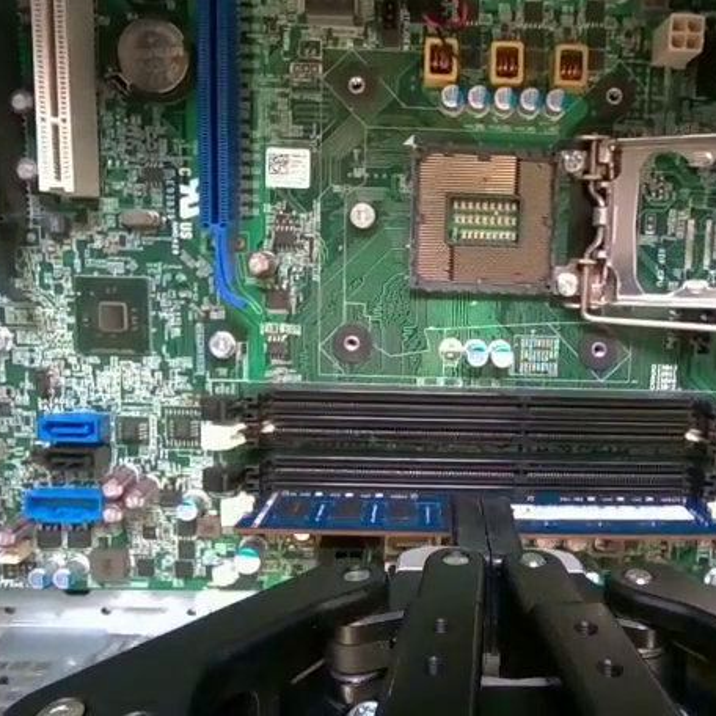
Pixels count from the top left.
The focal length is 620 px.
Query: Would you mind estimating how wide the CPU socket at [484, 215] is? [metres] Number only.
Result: 0.041
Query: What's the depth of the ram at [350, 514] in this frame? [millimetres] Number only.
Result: 176
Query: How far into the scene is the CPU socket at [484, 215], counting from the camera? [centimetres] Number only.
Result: 18.4
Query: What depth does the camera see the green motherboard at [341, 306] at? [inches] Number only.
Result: 7.4
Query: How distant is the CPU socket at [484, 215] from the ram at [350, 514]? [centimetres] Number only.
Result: 9.5
